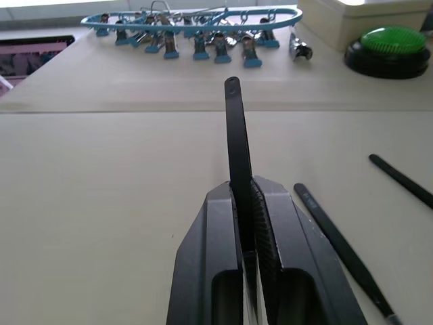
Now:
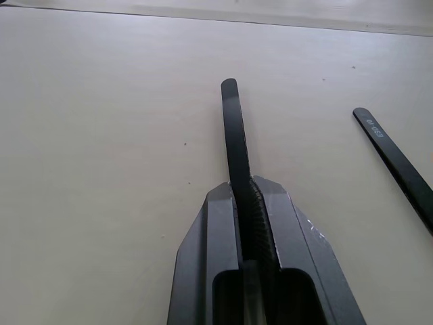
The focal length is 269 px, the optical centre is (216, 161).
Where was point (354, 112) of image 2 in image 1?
[294, 187]
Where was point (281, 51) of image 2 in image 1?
hidden
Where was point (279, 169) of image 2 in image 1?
hidden
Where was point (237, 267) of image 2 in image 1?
on the gripper
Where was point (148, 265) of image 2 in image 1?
out of view
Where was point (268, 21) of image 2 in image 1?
hidden
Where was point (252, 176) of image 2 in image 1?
on the gripper
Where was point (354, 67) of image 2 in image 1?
[292, 148]
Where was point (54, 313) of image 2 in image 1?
out of view
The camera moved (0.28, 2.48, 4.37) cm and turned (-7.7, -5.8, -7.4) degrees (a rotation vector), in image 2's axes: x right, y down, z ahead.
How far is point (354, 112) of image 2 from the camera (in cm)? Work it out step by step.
Match in image 1: (294, 187)
Lens distortion: small
Without the rotation = (294, 187) rotated by (7.7, 5.8, 7.4) degrees = (322, 163)
Shift in y = 163 − 112 = 51 px
Pixels from centre = 163 − 161 = 2 px
Depth = (focal length × move down − pixels from centre × move ahead) ÷ shift = (269 × 2.48 − 2 × 4.37) ÷ 51 = (667.12 − 8.74) ÷ 51 = 658.38 ÷ 51 = 12.9 cm
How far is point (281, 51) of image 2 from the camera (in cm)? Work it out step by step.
Match in image 1: hidden, so can't triangulate
Depth by eye ≈ 15.7 cm
